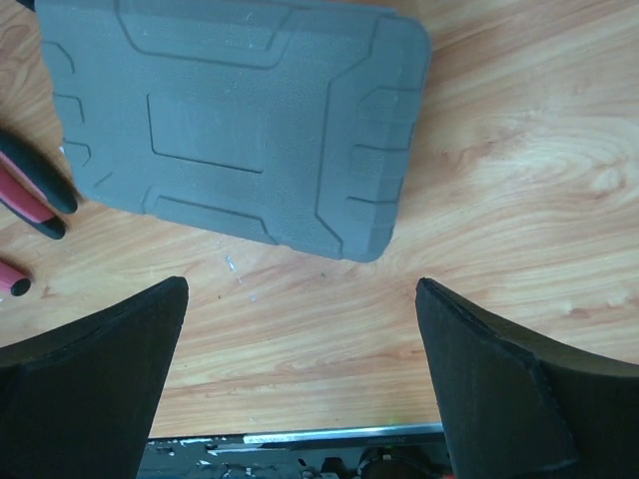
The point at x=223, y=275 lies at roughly 301 mm from the camera.
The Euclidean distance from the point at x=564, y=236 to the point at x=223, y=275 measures 230 mm.
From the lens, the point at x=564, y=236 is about 217 mm away.
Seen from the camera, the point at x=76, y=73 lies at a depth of 201 mm.
